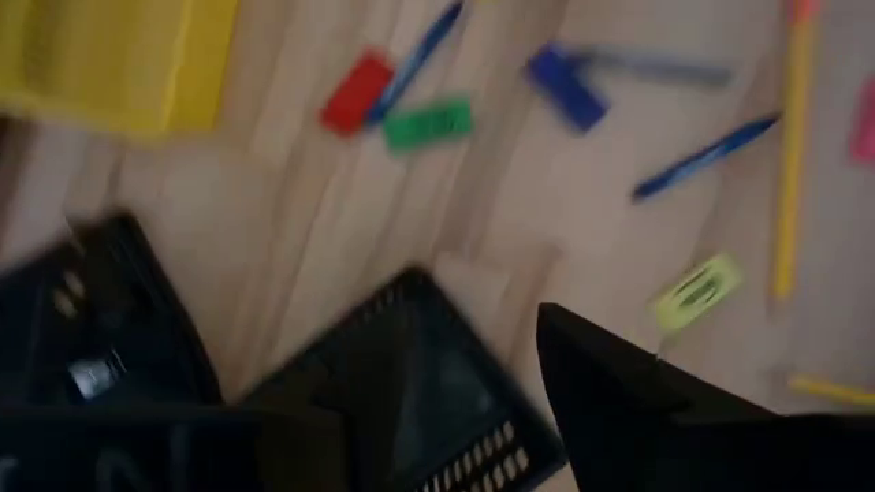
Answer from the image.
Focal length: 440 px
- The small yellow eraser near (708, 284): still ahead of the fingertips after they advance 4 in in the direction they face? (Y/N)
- Y
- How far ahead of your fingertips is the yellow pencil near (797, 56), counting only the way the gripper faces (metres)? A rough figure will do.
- 0.17 m
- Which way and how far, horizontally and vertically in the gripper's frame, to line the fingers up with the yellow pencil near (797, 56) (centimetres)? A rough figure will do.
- 19 cm right and 7 cm up
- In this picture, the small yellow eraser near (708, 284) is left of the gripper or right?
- Right
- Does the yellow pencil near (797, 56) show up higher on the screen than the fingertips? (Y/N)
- Y
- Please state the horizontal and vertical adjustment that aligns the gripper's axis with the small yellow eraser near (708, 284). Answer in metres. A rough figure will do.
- 0.14 m right and 0.05 m down
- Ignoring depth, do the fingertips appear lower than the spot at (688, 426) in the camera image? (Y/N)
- N
